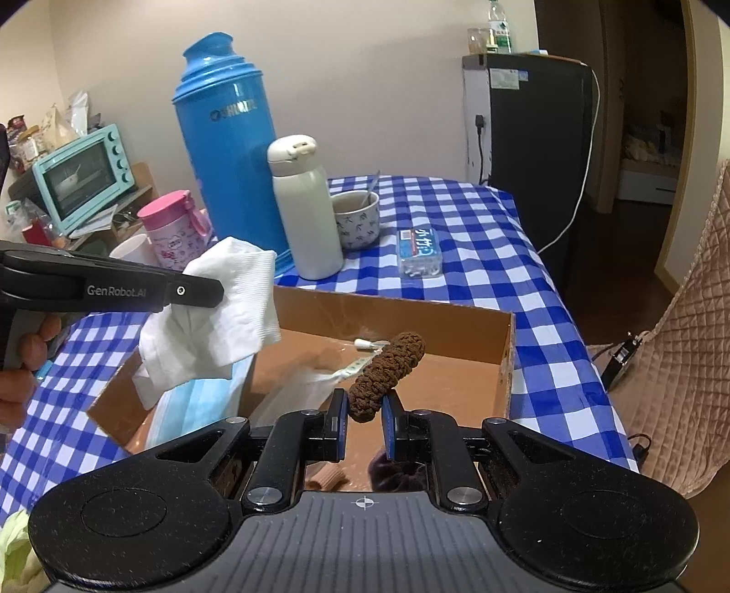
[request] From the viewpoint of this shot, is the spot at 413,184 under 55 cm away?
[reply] no
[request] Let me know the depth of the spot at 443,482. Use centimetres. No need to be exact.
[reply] around 6 cm
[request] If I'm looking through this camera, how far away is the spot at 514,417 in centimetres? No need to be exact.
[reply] around 26 cm
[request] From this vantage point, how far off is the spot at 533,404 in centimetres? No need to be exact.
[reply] around 26 cm
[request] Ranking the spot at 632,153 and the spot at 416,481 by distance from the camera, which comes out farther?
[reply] the spot at 632,153
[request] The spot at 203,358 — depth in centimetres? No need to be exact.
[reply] around 20 cm
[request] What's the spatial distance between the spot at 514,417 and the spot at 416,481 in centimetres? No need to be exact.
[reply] around 11 cm
